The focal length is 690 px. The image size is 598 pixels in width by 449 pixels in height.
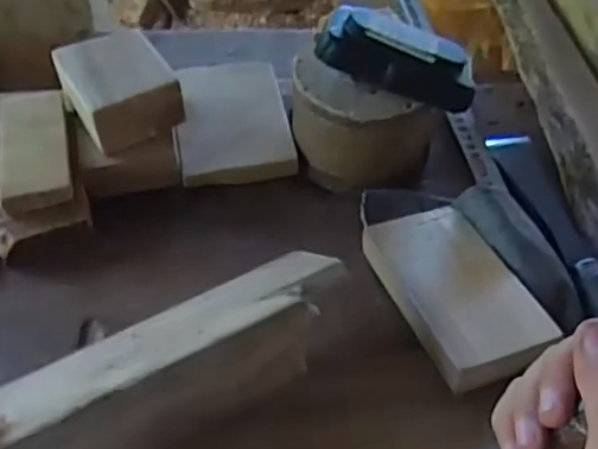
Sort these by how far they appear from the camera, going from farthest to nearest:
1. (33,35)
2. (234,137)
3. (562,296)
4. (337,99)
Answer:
(33,35), (234,137), (337,99), (562,296)

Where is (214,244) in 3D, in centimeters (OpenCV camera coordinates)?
(-5.7, 1.3, 47.2)

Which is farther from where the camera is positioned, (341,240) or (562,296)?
(341,240)

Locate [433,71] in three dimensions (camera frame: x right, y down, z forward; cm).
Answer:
(8.9, -10.0, 45.6)

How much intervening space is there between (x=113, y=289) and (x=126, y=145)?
100mm

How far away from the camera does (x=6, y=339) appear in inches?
16.70

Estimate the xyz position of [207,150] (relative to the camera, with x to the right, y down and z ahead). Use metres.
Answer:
(-0.066, -0.053, 0.502)

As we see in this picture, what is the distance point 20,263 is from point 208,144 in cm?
15.0

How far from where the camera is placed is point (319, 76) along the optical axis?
0.469 m

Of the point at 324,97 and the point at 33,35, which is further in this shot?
the point at 33,35

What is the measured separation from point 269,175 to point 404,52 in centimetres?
12.9

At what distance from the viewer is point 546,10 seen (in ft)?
2.032

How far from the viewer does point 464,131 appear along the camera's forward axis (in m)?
0.542

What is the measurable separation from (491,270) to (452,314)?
45 millimetres

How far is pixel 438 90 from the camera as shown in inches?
18.20

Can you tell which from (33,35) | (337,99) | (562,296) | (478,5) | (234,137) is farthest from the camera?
(33,35)

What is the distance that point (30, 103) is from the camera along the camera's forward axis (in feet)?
1.611

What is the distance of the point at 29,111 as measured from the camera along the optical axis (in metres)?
0.483

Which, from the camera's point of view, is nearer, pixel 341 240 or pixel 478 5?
pixel 341 240

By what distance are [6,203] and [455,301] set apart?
0.284 m

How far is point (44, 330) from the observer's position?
0.428 meters

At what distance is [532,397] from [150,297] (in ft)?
0.871

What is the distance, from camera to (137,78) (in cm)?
46.7
